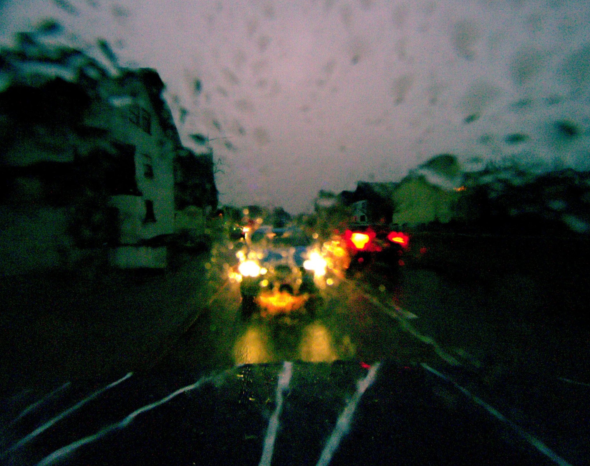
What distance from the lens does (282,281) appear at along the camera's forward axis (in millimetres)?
5053

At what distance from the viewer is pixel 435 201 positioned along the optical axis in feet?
121

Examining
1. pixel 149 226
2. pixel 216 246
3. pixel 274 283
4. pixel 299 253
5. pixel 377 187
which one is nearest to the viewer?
pixel 274 283

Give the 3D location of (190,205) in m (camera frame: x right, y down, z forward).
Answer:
(-11.39, -2.95, 28.47)

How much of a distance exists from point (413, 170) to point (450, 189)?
638cm

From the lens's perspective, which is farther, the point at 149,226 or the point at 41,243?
the point at 149,226

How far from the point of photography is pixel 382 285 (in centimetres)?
726

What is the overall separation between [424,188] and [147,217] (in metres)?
36.5

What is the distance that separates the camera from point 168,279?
830 centimetres

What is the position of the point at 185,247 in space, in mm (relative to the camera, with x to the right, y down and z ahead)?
(-6662, 891, 16026)

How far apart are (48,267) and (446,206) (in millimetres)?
40361

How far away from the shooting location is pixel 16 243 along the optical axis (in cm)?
764

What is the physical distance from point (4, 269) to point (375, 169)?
58.2 m

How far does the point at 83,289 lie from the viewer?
6650 mm

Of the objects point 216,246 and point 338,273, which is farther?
point 216,246

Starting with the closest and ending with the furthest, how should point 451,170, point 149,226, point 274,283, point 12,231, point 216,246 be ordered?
1. point 274,283
2. point 12,231
3. point 149,226
4. point 216,246
5. point 451,170

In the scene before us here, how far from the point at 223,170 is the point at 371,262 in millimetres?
15557

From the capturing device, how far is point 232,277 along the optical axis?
923 centimetres

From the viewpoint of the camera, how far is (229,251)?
1839 cm

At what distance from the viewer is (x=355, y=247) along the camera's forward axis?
796 centimetres

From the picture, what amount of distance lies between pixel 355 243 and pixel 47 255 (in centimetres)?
924

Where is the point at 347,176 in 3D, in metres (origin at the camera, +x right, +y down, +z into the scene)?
(11.83, -12.85, 60.24)

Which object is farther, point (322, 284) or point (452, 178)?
point (452, 178)
